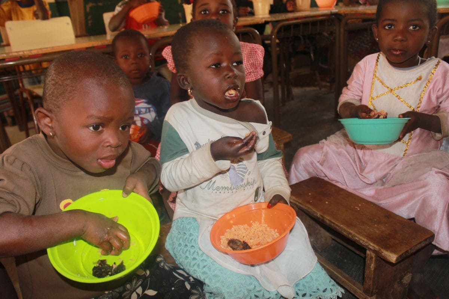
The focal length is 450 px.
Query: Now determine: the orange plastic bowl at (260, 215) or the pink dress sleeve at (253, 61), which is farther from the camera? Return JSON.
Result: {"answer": "pink dress sleeve"}
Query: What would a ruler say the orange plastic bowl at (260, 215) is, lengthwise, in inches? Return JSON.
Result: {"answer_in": 7.4}
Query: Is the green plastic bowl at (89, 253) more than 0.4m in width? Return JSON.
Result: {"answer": false}
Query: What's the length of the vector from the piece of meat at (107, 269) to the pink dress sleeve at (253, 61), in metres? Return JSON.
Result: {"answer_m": 0.812}
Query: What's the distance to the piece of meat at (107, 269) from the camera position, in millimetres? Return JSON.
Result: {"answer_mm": 926}
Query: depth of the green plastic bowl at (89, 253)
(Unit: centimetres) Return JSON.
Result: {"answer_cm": 96.4}
